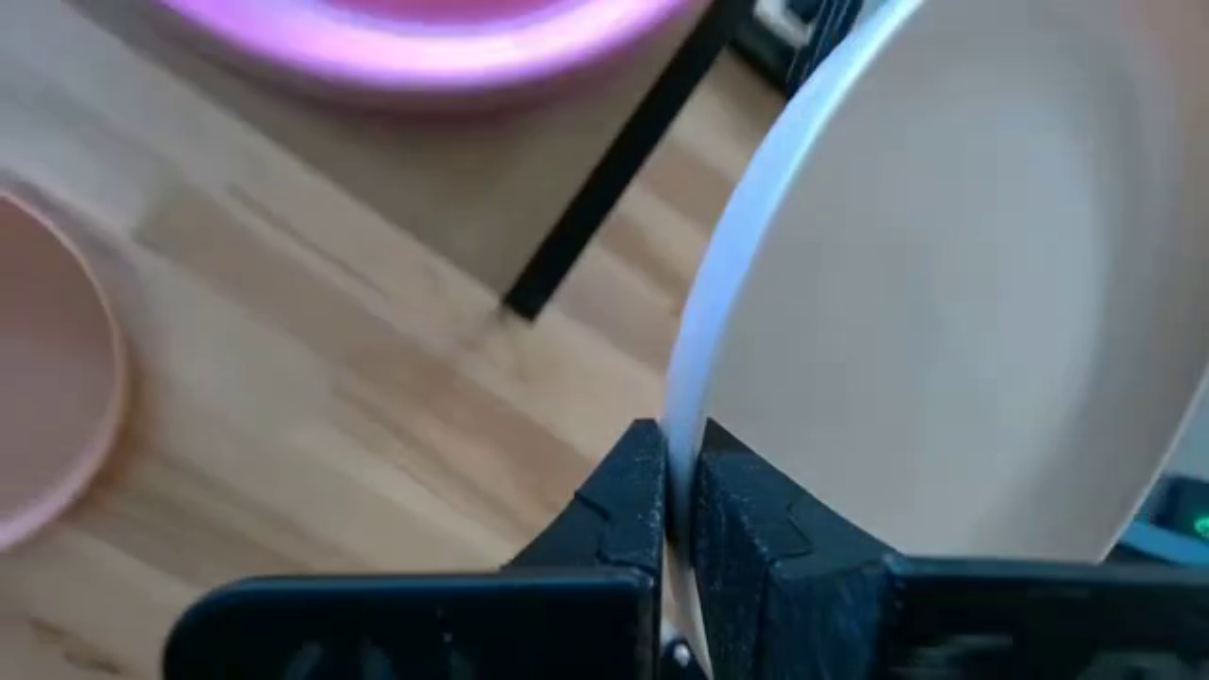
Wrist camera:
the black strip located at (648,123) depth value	35.8 centimeters
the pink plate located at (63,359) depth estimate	29.3 centimeters
